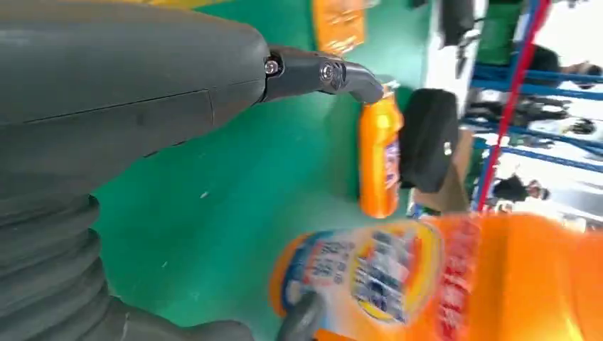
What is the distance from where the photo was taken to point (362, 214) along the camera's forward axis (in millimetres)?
717

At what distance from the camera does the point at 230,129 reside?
350 mm
